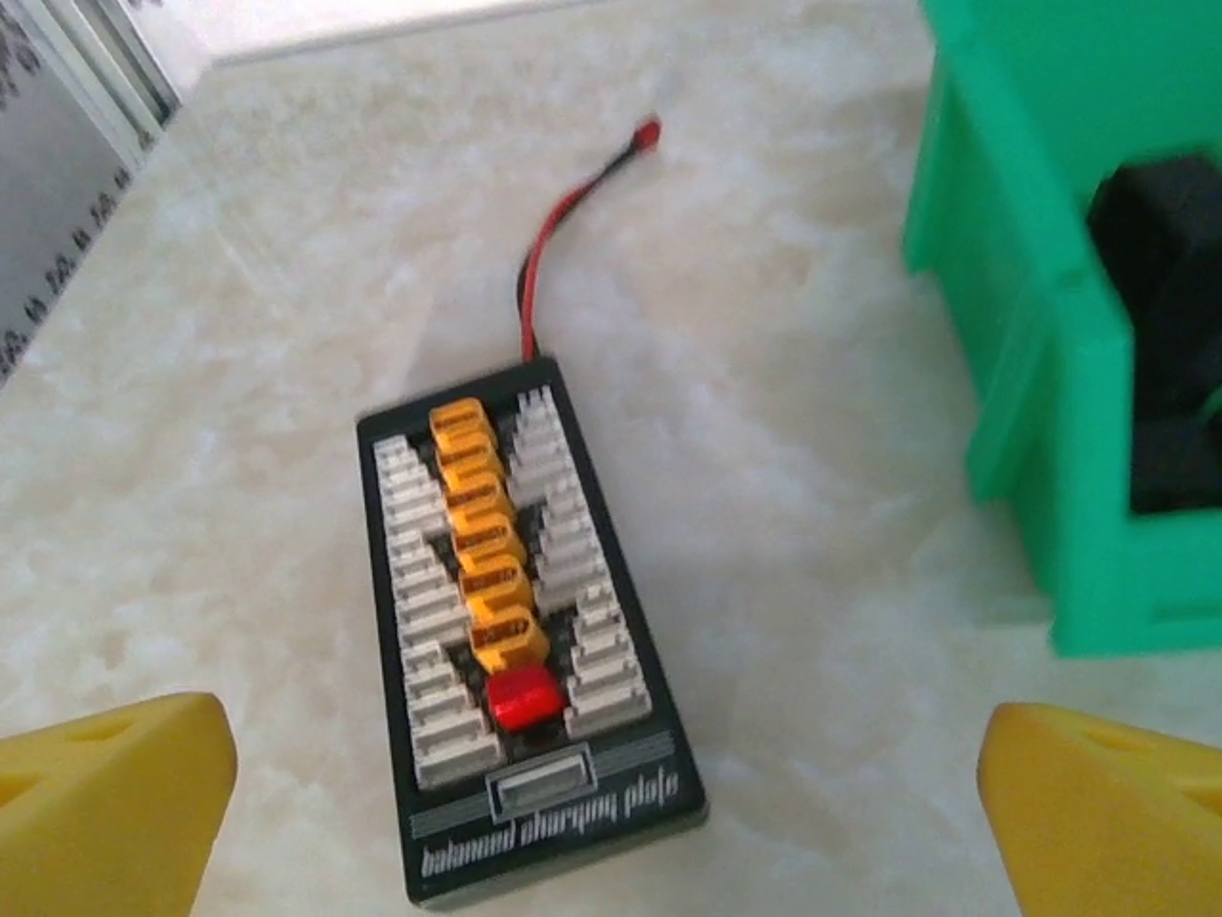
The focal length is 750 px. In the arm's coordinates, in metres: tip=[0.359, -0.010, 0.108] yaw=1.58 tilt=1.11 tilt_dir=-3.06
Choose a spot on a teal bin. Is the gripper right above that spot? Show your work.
Teal bin: at (1032, 365)
Where the gripper would land: (663, 868)
Offset right in the image: about 0.087 m
Offset up in the image: about 0.083 m
Image right, in the arm's axes = (cos(yaw), sin(yaw)) = (cos(1.58), sin(1.58)) = (-0.009, 1.000)
Image up, in the arm's axes = (-sin(yaw), cos(yaw)) = (-1.000, -0.009)
Move = offset right * image right + offset up * image up = 0.087 * (-0.009, 1.000) + 0.083 * (-1.000, -0.009) = (-0.084, 0.086) m
New position = tip + move = (0.359, -0.010) + (-0.084, 0.086) = (0.275, 0.076) m
Distance to move = sqrt((-0.084)^2 + 0.086^2) = 0.120 m
Lined up (within 0.02 m)? 0.120 >= 0.02, so no
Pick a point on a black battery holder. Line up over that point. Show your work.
Black battery holder: at (506, 633)
Where the gripper would land: (663, 868)
Offset right in the image: about -0.034 m
Offset up in the image: about 0.048 m
Image right, in the arm's axes = (cos(yaw), sin(yaw)) = (cos(1.58), sin(1.58)) = (-0.009, 1.000)
Image up, in the arm's axes = (-sin(yaw), cos(yaw)) = (-1.000, -0.009)
Move = offset right * image right + offset up * image up = -0.034 * (-0.009, 1.000) + 0.048 * (-1.000, -0.009) = (-0.048, -0.034) m
New position = tip + move = (0.359, -0.010) + (-0.048, -0.034) = (0.311, -0.044) m
Distance to move = sqrt((-0.048)^2 + (-0.034)^2) = 0.059 m
Lined up already (within 0.02 m)? 0.059 >= 0.02, so no
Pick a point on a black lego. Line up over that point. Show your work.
Black lego: at (1165, 287)
Where the gripper would land: (663, 868)
Offset right in the image: about 0.124 m
Offset up in the image: about 0.107 m
Image right, in the arm's axes = (cos(yaw), sin(yaw)) = (cos(1.58), sin(1.58)) = (-0.009, 1.000)
Image up, in the arm's axes = (-sin(yaw), cos(yaw)) = (-1.000, -0.009)
Move = offset right * image right + offset up * image up = 0.124 * (-0.009, 1.000) + 0.107 * (-1.000, -0.009) = (-0.108, 0.123) m
New position = tip + move = (0.359, -0.010) + (-0.108, 0.123) = (0.251, 0.113) m
Distance to move = sqrt((-0.108)^2 + 0.123^2) = 0.164 m
Lined up already (within 0.02 m)? 0.164 >= 0.02, so no
